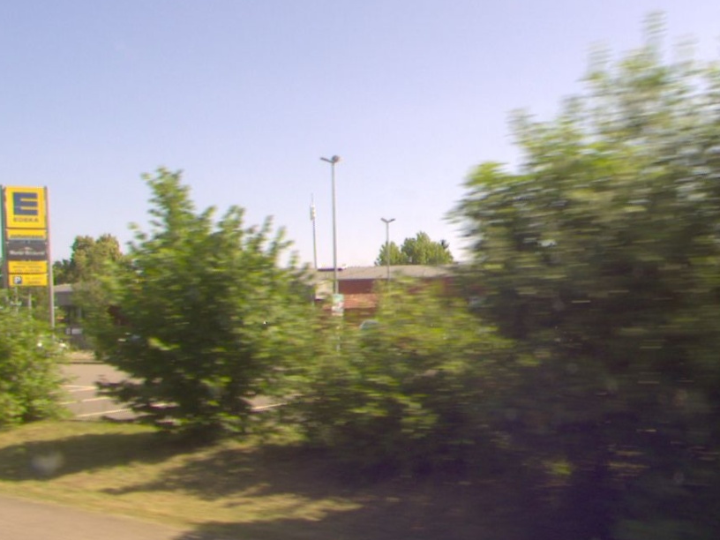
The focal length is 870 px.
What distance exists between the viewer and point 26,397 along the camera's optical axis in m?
16.0

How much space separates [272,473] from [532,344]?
181 inches

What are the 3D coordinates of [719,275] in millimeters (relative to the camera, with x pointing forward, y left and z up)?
(5736, -2486, -28)

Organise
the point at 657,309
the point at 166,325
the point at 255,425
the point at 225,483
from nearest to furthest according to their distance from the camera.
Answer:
1. the point at 657,309
2. the point at 225,483
3. the point at 255,425
4. the point at 166,325

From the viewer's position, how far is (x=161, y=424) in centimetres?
1225

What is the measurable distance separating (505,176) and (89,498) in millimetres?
5258

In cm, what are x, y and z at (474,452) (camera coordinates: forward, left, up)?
(881, -118, -181)

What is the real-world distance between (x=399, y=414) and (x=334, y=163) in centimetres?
2877

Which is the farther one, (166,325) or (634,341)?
(166,325)

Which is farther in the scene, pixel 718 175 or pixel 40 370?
pixel 40 370

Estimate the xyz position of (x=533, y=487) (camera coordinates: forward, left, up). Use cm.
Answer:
(733, -151, -182)

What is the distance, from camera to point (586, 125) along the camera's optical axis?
599 cm

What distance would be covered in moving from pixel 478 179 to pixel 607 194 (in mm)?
1631

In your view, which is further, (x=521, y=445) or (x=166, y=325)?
(x=166, y=325)

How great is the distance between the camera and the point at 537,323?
6686mm

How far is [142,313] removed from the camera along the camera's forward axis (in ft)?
38.9

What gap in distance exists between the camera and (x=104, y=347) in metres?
12.0

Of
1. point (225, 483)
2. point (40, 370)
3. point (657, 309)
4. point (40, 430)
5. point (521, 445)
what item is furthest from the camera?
point (40, 370)

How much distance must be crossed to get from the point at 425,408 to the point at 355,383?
0.82 meters

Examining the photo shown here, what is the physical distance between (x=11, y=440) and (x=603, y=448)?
35.1ft

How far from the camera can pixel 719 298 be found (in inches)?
222

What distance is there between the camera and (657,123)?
556 centimetres

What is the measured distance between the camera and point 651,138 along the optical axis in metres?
5.89
